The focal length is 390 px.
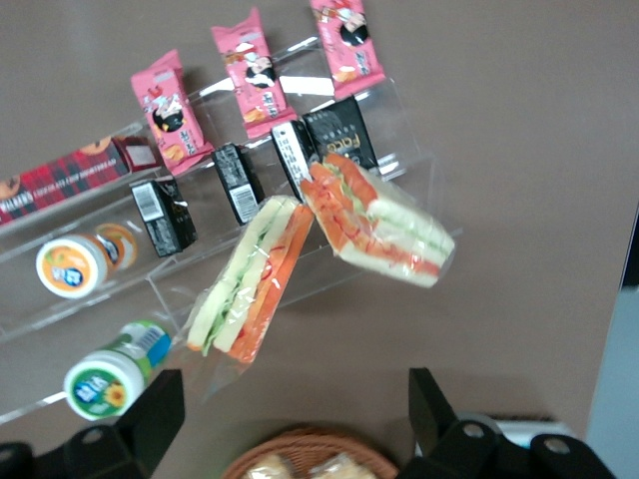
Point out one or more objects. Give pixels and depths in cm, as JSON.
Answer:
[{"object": "black carton", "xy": [341, 131], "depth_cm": 36.0}]

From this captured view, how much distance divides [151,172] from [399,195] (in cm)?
32.5

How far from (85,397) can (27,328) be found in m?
0.332

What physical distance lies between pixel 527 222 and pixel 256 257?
376 mm

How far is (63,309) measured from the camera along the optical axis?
20.84 inches

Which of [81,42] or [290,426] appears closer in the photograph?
[81,42]

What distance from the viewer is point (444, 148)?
480 millimetres

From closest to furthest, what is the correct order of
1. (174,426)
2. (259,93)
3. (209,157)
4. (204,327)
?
(174,426)
(204,327)
(259,93)
(209,157)

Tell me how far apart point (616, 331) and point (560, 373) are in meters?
0.096

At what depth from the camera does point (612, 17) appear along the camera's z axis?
0.448 m

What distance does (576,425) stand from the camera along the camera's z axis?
1.825ft

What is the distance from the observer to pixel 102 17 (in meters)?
0.455

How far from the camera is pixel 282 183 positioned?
0.477 m

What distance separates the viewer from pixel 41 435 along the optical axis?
0.577 metres

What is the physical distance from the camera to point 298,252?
31.7cm

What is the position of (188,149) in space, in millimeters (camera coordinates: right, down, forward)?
(-149, -100, 421)

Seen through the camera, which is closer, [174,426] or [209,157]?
[174,426]

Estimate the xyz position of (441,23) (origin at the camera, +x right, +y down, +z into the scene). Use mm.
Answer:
(139, -257, 451)
